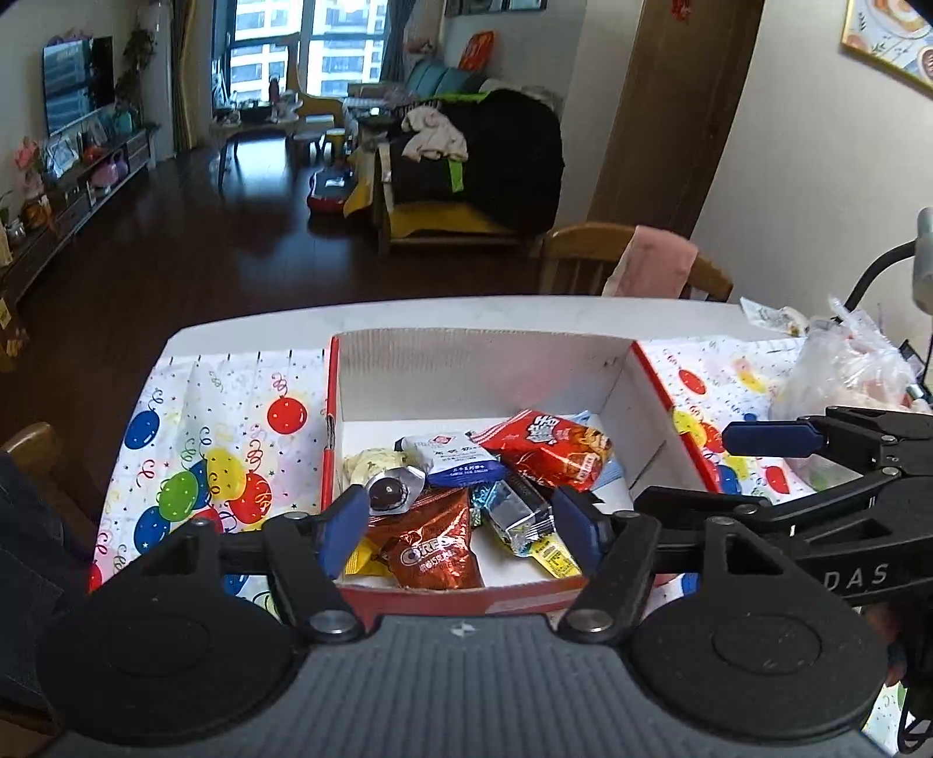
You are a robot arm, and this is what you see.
The spot occupied by the red chip bag at <555, 451> is where the pink towel at <656, 264> needs to end up; what move in the camera's left/right, up/down and forward/back directions gets it there? Answer: Left 336 mm, then down 312 mm, then back 493 mm
In this photo, which way must the blue-white packet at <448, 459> travel vertically to reach the pink towel at <656, 264>: up or down? Answer: Up
To be at the pink towel at <656, 264>, must the blue-white packet go farther from the camera or closer to it? Answer: Farther
Which side of the image would the blue-white packet move toward on its way to the pink towel at <656, 264>, the left or the right? Answer: Right
